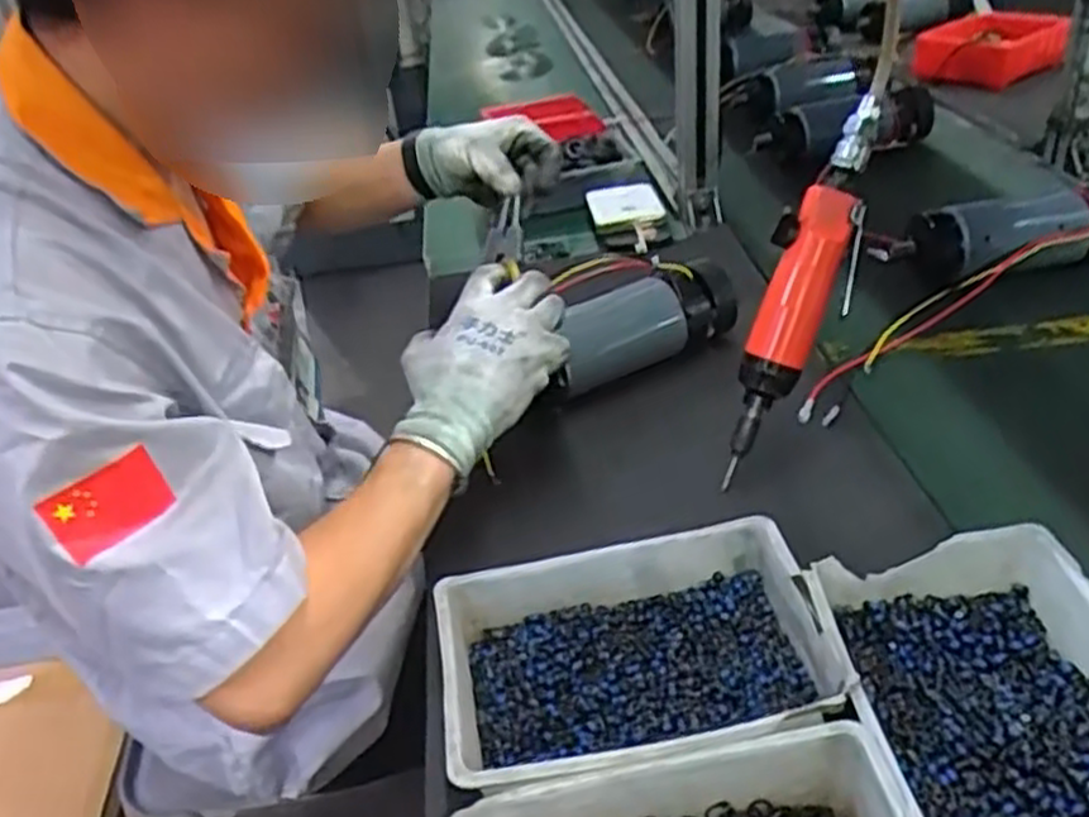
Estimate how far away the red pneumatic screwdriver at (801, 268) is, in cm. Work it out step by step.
Edges: (868, 94), (723, 489)
Real size across the line of sight ≈ 29.0 cm
Apparent size = √((868 - 723)² + (489 - 94)²) = 421 px
Focal length ≈ 910 px
Depth = focal length × real size / apparent size = 910 × 29.0 / 421 = 62.7 cm
